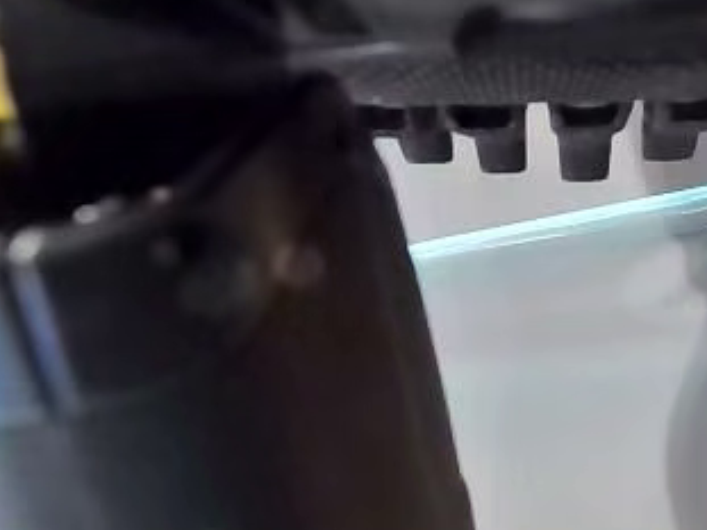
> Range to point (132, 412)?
Around 68mm
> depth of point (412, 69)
Around 75mm
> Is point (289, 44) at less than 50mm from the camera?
Nope
